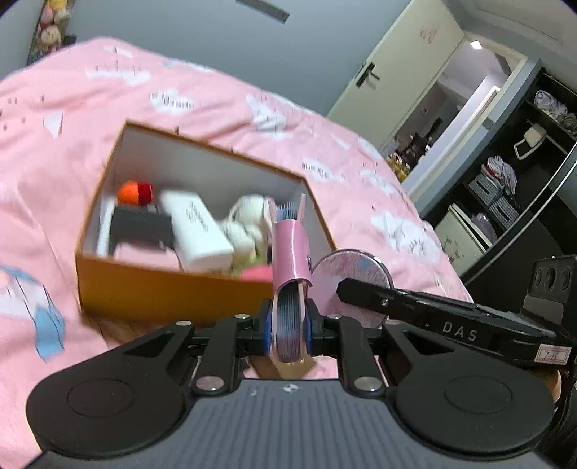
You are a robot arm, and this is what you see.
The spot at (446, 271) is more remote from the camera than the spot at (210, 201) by 17.5 centimetres.
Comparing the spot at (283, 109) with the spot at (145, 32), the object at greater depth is the spot at (145, 32).
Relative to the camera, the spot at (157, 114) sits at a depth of 49.9 centimetres.
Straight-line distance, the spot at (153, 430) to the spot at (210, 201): 41.1 centimetres.
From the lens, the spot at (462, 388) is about 4.9 centimetres away.
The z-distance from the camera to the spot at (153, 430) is 4.0 centimetres.
